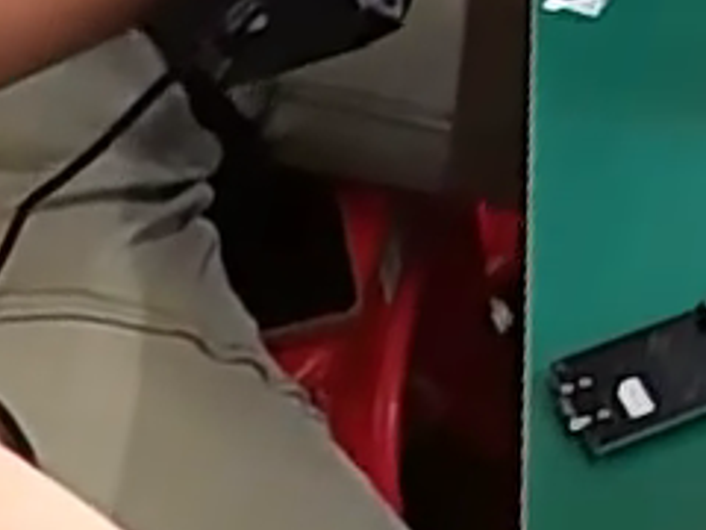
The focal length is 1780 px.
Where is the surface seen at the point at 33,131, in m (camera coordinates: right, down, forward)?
(-0.113, -0.048, 0.639)

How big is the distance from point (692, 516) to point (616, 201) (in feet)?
0.399

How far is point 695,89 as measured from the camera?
0.426m

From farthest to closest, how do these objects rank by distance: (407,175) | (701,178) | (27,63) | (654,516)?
1. (407,175)
2. (27,63)
3. (701,178)
4. (654,516)

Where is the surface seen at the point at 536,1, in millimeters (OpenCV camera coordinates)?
(46, -67, 447)

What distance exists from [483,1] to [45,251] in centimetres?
25.9

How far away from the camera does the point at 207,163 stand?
722 millimetres

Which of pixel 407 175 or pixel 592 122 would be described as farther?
pixel 407 175

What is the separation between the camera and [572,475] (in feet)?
1.134

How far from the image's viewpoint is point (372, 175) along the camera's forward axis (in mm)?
826

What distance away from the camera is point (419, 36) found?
718 millimetres

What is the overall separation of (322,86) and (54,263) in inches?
8.03

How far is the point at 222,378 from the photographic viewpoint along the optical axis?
0.593m

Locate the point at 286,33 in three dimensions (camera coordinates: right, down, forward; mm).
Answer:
(-17, -61, 472)

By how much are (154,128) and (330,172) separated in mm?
155

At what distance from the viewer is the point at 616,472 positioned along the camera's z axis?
344 millimetres

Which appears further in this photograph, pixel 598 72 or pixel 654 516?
pixel 598 72

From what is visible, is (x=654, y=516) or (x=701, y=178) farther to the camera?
(x=701, y=178)

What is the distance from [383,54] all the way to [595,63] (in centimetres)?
29.4

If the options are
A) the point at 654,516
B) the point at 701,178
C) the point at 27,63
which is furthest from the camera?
the point at 27,63

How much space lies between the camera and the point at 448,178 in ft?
2.665

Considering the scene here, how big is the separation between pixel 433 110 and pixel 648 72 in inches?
13.00

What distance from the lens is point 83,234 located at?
621mm
